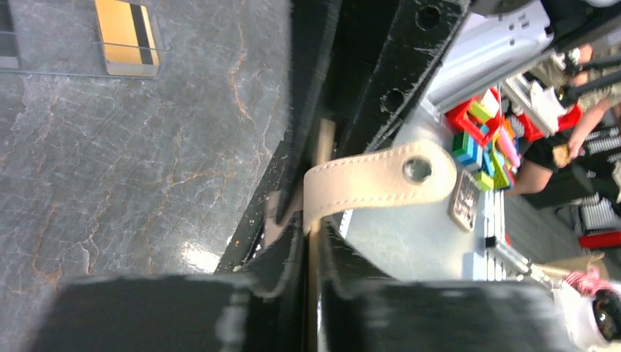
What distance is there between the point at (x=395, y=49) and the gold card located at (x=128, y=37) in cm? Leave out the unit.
38.1

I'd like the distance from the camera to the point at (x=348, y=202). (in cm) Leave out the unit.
10.7

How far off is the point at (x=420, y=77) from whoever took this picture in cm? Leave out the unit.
12.0

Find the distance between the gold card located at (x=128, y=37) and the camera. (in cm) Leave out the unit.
37.6

